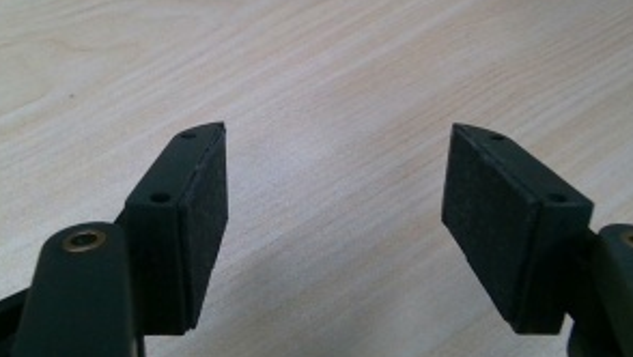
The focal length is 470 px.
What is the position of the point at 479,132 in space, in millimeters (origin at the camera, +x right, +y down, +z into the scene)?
(35, -10, 101)

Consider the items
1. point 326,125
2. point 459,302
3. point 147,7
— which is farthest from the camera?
point 147,7

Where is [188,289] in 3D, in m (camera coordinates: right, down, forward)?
(-0.021, 0.018, 0.078)

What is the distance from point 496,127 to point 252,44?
3.36 inches

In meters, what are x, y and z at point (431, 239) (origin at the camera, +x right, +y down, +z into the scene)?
(0.032, 0.017, 0.129)

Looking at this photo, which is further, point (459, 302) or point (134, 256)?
point (459, 302)

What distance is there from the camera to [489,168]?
0.088 meters

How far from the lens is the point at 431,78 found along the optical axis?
0.156 m

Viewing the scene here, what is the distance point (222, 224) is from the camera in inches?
4.06

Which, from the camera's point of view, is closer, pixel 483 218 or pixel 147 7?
pixel 483 218

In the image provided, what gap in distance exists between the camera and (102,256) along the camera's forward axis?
66 millimetres

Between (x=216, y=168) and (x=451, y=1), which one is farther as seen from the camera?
(x=451, y=1)

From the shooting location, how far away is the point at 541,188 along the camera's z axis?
0.254 ft

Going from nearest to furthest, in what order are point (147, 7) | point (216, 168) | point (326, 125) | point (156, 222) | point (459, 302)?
point (156, 222)
point (216, 168)
point (459, 302)
point (326, 125)
point (147, 7)

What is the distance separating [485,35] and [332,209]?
0.089 m

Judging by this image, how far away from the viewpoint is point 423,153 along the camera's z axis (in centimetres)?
14.2

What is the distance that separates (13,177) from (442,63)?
0.139m

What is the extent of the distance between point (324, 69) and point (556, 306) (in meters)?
0.103

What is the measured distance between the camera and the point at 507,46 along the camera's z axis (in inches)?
6.45

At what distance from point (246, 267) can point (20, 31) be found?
11.9cm

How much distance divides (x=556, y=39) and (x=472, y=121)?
0.170 ft

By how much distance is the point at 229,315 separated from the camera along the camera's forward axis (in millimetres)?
118

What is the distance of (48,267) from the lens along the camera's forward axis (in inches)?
2.50
